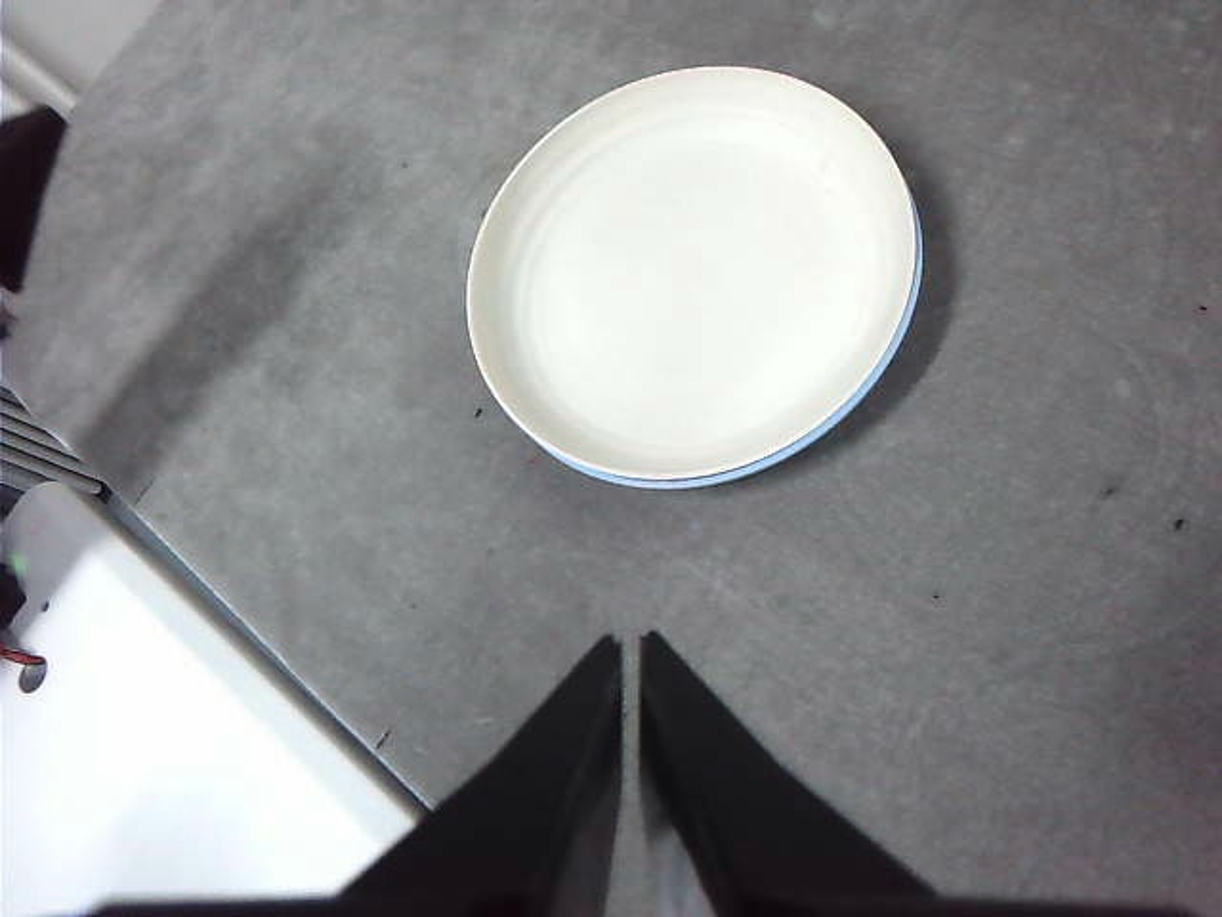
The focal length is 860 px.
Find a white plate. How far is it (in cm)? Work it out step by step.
Location: (692, 264)
Edges: (514, 421), (875, 132)
Size in the image = √((875 - 514)² + (421 - 132)²) = 462 px
Real size ≈ 20.0 cm
Distance = focal length · real size / size in the image = 860 · 20.0 / 462 = 37.2 cm
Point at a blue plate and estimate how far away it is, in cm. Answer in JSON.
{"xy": [877, 363], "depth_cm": 34.2}
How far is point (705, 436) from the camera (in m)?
0.370
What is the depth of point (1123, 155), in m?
0.363
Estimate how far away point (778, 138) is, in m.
0.405
